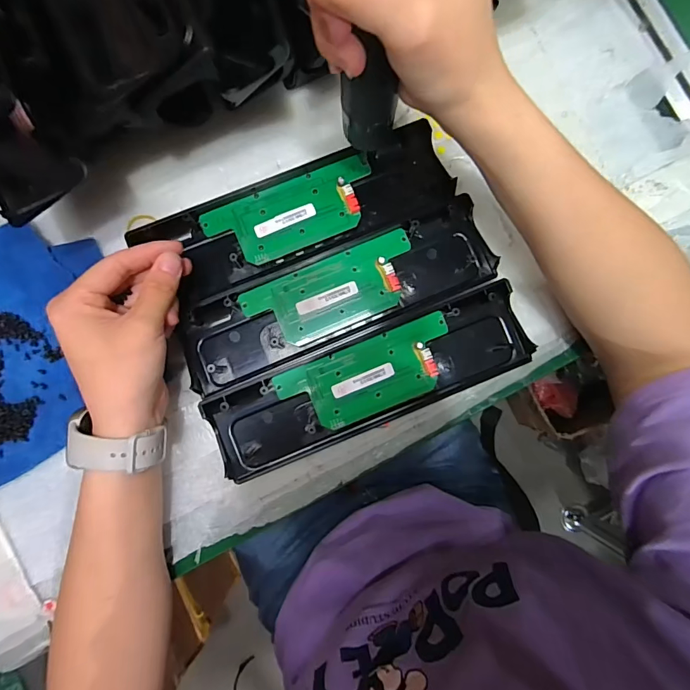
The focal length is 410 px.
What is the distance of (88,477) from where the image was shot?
25.0 centimetres

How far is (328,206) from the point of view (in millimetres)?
317

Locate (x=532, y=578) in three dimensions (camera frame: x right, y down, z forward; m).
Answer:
(0.125, 0.155, 0.270)

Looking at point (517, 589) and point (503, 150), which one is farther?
point (517, 589)

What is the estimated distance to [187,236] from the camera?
0.321m

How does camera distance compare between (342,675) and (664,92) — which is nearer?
(342,675)

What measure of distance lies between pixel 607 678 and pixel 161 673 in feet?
0.910

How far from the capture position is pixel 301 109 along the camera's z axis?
33.3 cm

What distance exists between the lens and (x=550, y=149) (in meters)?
0.213

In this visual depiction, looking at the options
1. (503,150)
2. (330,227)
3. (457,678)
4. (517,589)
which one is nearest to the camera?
(503,150)

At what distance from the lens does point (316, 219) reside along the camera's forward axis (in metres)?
0.317

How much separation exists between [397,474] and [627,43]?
0.480 meters

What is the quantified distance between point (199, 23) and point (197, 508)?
0.317 meters

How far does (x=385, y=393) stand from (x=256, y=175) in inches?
7.89

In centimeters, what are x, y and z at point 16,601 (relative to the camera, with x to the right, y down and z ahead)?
(-24.5, 19.1, 30.3)

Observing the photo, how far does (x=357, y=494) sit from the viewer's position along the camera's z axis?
0.510 metres

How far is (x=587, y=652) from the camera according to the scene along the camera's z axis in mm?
209

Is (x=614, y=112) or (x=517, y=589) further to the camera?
(x=614, y=112)

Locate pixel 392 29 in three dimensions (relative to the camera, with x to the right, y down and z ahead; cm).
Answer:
(1.8, -12.1, 15.5)

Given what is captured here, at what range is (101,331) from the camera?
0.799 ft

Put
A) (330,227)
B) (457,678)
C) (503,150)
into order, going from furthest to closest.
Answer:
(330,227) > (457,678) > (503,150)

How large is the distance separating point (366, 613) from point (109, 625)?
0.589 ft

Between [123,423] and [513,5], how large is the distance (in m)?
0.445
